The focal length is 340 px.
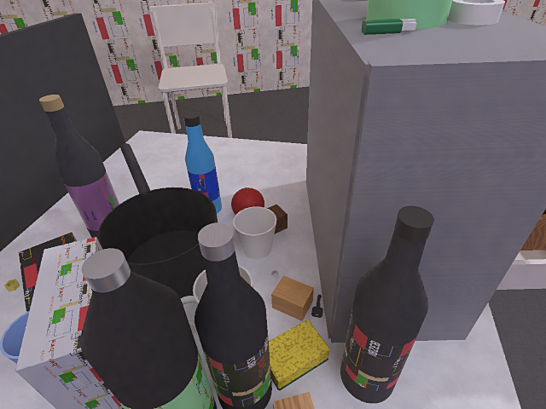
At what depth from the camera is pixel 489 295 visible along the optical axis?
1.483 ft

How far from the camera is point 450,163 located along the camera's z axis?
322 mm

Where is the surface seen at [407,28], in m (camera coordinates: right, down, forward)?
(0.137, -0.179, 0.344)

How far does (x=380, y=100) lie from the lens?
28.3cm

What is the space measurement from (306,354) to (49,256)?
1.178 ft

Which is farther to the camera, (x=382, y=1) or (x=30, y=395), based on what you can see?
(x=30, y=395)

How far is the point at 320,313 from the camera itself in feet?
1.846

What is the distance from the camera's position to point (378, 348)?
37.1 cm

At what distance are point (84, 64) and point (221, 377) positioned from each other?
96.3cm

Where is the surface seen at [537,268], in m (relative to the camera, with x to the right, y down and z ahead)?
(0.353, 0.086, 0.453)

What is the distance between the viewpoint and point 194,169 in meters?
0.693

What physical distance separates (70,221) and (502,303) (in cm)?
154.8

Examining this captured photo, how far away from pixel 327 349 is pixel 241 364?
0.573ft

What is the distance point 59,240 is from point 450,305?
699mm

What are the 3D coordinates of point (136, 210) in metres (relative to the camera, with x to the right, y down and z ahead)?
(-0.266, 0.013, 0.661)

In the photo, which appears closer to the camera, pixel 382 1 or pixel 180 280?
pixel 382 1

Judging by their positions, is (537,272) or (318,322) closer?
(537,272)

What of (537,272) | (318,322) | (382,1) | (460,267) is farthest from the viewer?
(318,322)

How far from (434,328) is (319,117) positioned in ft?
1.222

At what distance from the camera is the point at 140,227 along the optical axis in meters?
0.683

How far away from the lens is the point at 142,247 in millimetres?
695

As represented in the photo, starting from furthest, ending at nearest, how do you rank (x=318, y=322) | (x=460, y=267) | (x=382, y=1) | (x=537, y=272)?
(x=318, y=322) → (x=537, y=272) → (x=460, y=267) → (x=382, y=1)

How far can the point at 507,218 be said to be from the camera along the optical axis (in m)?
0.366
